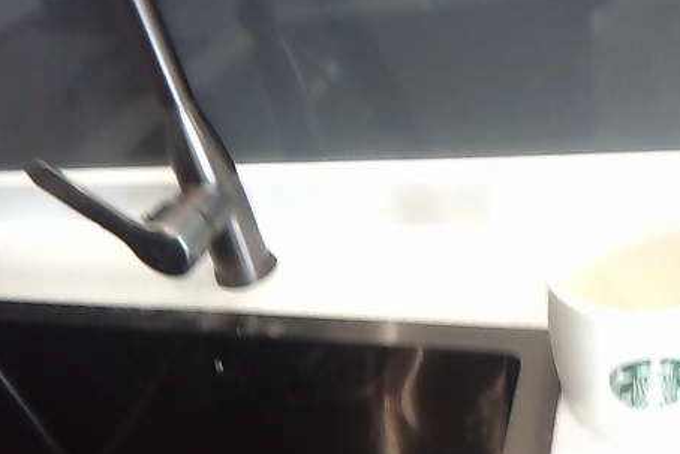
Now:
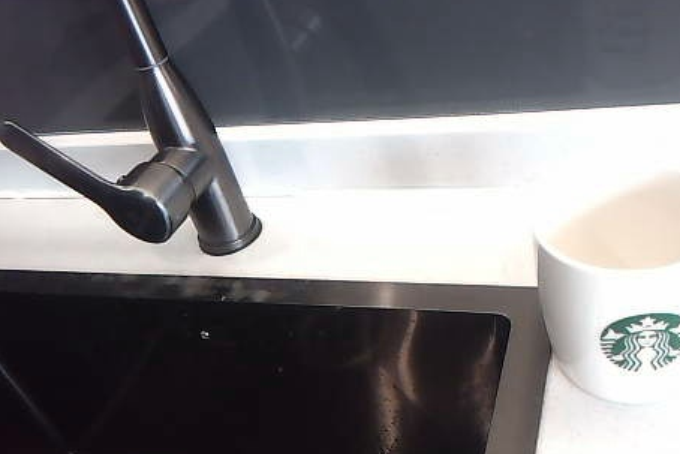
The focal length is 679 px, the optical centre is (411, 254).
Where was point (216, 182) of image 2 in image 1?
[235, 219]
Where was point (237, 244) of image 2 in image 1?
[252, 279]
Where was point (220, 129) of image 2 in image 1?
[240, 166]
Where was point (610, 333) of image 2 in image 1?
[619, 374]
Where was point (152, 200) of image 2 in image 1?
[174, 237]
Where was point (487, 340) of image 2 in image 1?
[495, 376]
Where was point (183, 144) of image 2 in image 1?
[205, 183]
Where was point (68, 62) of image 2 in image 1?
[92, 99]
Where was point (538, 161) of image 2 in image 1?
[546, 201]
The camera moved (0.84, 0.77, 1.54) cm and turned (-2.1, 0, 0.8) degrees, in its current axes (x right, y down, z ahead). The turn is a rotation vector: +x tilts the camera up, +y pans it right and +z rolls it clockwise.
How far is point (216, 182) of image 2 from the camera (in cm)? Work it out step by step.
Same point in image 1: (235, 219)
Lens distortion: small
Without the rotation = (235, 219) rotated by (2.1, 0, -0.8) degrees = (234, 196)
Shift in x = 234 - 216 = 18 px
Pixels from centre = 234 - 411 = -177 px
Depth = (focal length × move right - pixels from centre × move ahead) / shift = (679 × 0.84 - (-177) × 1.54) / 18 = (570.36 - (-272.58)) / 18 = 842.94 / 18 = 46.8 cm
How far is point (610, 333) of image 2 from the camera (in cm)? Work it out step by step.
Same point in image 1: (619, 374)
Lens distortion: small
Without the rotation = (619, 374) rotated by (2.1, 0, -0.8) degrees = (619, 346)
Shift in y = 346 - 333 = 13 px
Pixels from centre = 346 - 254 = 92 px
Depth = (focal length × move down - pixels from centre × move ahead) / shift = (679 × 0.77 - 92 × 1.54) / 13 = (522.83 - 141.68) / 13 = 381.15 / 13 = 29.3 cm
